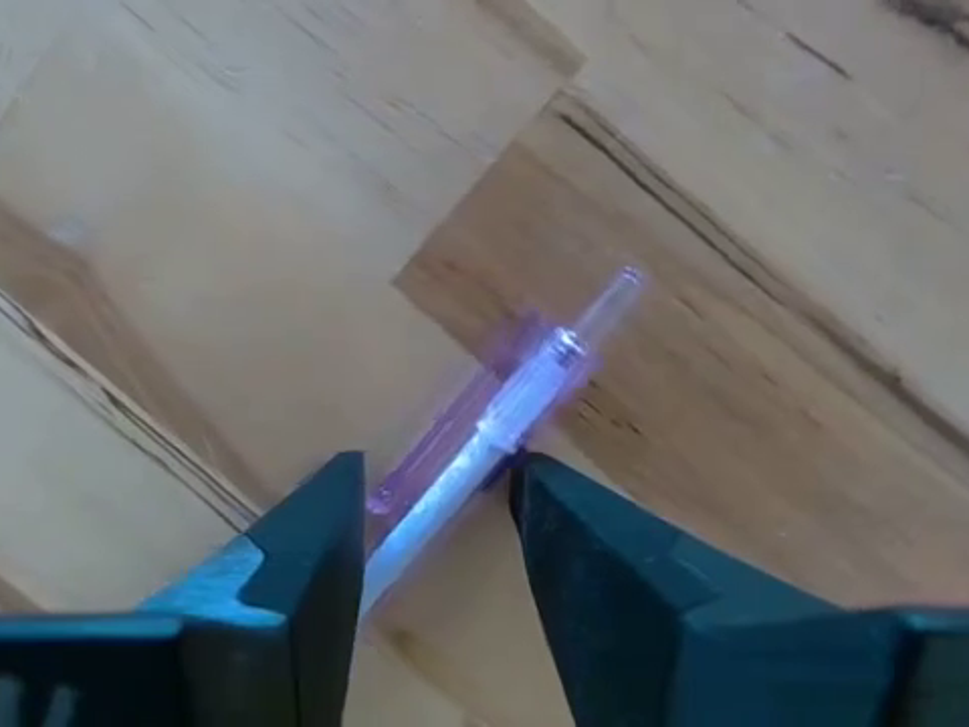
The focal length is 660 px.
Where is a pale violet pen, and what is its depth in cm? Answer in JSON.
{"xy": [483, 427], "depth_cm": 9.8}
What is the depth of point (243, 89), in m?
0.095
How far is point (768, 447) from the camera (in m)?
0.104
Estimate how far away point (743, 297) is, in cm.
10.0
